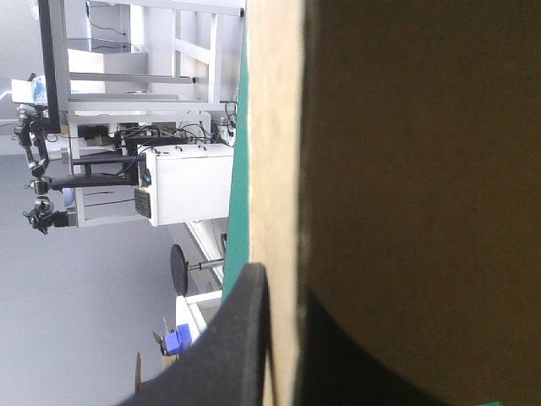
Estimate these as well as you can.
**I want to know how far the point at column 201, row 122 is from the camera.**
That's 309.6 centimeters.

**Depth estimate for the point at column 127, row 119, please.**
Somewhere near 295.5 centimeters.

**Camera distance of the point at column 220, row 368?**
6.9 centimeters or so.

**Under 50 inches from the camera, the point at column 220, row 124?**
No

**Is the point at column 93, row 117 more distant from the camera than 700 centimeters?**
No

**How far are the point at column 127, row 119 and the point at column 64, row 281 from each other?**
165.4 centimeters or so.

